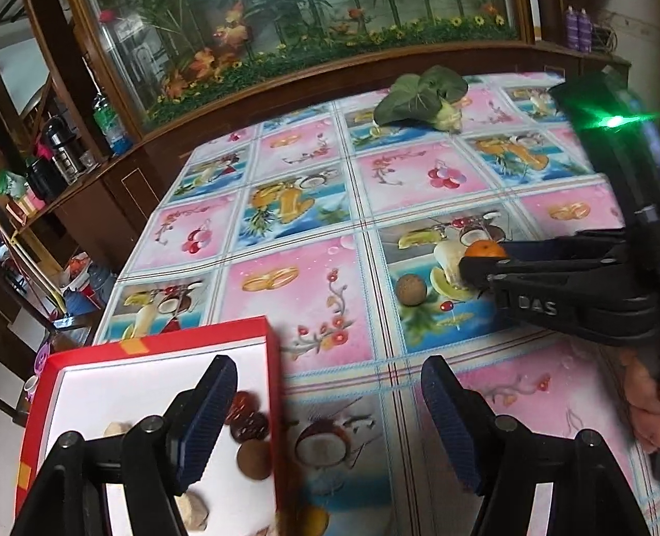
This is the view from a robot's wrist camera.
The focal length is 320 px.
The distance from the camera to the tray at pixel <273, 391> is 17.9 cm.
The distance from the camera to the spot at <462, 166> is 32.4 cm.
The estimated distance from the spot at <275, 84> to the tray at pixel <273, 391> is 118.8 cm.
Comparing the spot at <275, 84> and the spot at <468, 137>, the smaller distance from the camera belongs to the spot at <468, 137>.
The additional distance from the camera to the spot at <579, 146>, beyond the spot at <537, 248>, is 13.1 cm.
